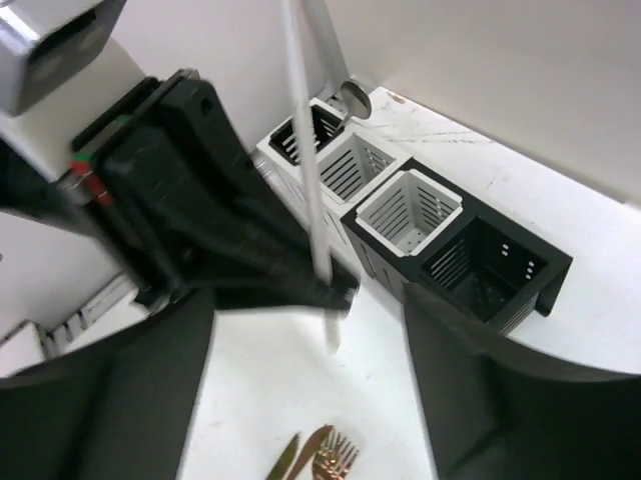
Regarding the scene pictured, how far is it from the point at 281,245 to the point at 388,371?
12.60 inches

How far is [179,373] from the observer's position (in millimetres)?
112

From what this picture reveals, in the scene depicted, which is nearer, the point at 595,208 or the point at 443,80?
the point at 595,208

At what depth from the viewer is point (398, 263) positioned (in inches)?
14.60

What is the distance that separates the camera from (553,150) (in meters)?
0.500

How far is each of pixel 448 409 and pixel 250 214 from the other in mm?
114

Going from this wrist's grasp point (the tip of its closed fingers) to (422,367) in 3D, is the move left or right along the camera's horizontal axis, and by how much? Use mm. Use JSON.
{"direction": "right", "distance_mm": 36}

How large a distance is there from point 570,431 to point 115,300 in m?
0.729

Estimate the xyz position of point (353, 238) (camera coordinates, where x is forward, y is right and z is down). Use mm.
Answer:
(427, 33, -5)

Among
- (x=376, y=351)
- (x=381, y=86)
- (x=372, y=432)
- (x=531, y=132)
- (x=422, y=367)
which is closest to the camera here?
(x=422, y=367)

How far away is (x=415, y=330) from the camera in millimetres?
132

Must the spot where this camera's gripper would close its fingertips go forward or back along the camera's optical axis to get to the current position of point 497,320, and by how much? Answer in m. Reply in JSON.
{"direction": "forward", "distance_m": 0.166}

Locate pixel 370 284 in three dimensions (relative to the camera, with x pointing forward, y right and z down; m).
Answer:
(0.514, 0.062, 0.054)

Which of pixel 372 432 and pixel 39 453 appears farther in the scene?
pixel 372 432

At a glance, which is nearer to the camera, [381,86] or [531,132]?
[531,132]

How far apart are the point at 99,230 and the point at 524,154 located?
1.798ft

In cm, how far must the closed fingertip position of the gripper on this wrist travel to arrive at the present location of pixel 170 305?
5.0

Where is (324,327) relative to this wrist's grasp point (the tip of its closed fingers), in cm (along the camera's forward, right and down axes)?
(35.4, 0.7, 8.8)

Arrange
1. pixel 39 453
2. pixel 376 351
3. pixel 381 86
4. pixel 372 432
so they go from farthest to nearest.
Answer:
1. pixel 381 86
2. pixel 376 351
3. pixel 372 432
4. pixel 39 453

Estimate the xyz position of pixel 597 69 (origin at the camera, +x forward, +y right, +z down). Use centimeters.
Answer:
(37.9, 26.7, -16.8)

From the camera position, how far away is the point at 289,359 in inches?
19.51

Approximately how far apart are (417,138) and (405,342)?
0.325 m

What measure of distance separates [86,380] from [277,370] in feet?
1.458

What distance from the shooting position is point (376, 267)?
44.3 cm

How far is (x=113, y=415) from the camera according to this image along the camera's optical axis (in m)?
0.078

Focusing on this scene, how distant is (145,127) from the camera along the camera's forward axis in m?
0.144

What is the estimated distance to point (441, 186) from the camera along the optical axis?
398 mm
